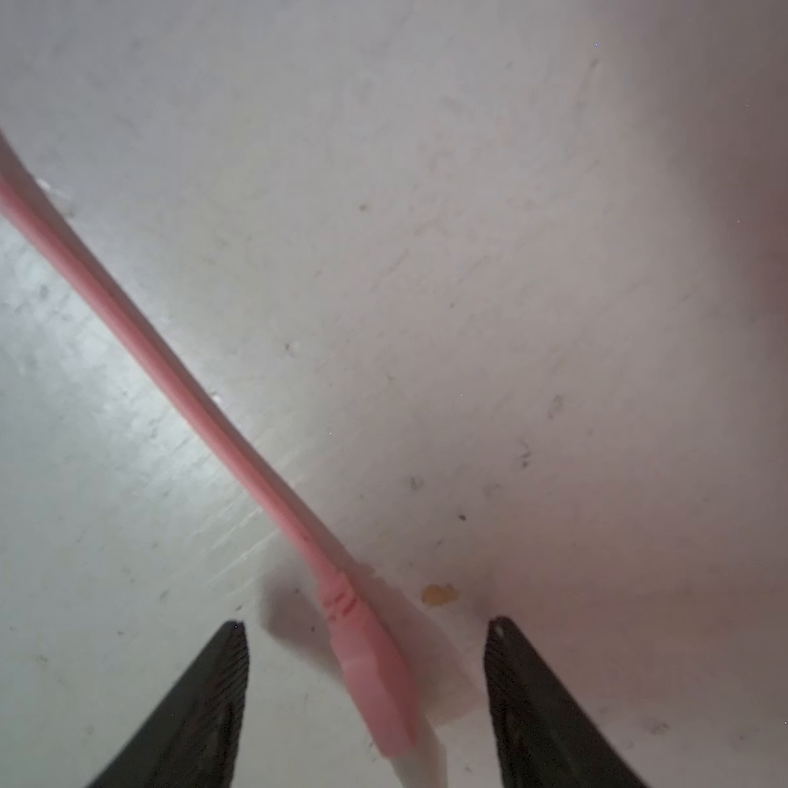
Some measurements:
(1) Determine how far the end effector tips are from the pink plug seen at (376, 681).
Solution: 0.3 inches
